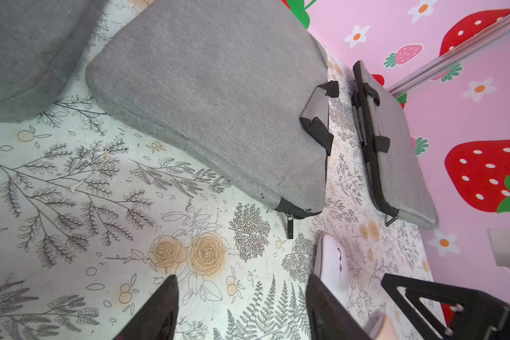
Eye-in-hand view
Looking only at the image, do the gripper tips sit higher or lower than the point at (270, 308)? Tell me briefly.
The gripper tips are higher in the image.
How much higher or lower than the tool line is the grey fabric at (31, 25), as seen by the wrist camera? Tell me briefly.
Just 11.2 centimeters up.
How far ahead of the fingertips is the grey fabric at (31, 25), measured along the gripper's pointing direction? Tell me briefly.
11.5 centimeters in the pointing direction.
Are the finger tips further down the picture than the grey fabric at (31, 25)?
Yes.
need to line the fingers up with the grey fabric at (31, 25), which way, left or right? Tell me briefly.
Looks like left.
